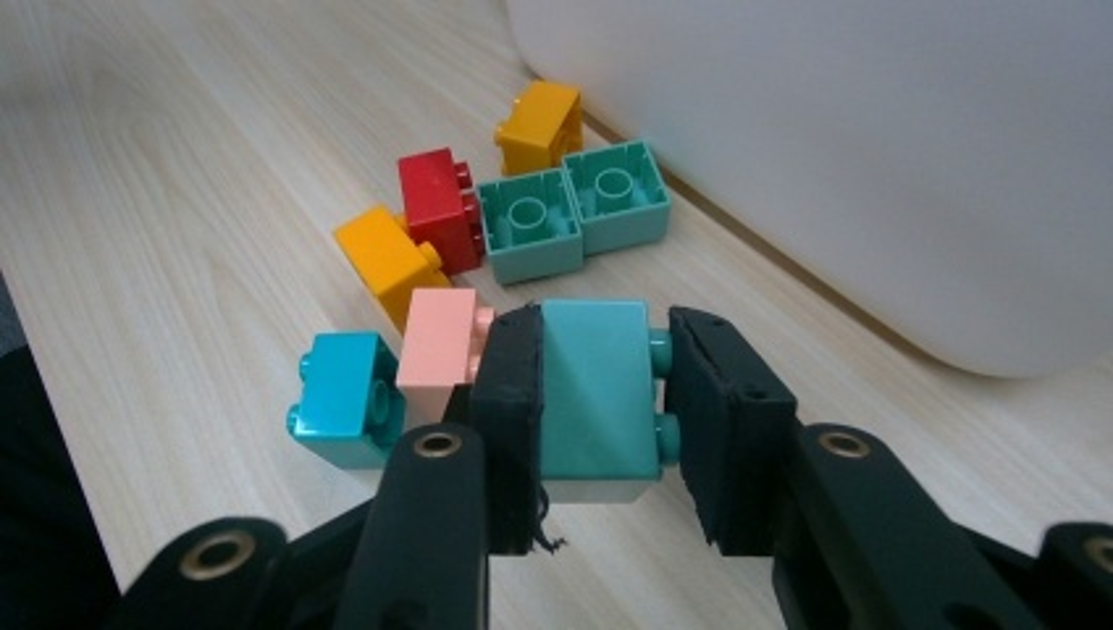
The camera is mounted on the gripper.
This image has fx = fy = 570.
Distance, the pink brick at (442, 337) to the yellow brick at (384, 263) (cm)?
They're about 3.4 cm apart.
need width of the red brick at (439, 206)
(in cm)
About 2.5 cm.
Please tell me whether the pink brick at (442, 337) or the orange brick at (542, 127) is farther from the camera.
The orange brick is further.
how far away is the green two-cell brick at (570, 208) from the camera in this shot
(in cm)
Estimated at 19.2 cm.
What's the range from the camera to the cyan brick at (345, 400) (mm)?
I'd estimate 154 mm.
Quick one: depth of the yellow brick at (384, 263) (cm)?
The camera is 17.6 cm from the yellow brick at (384, 263).
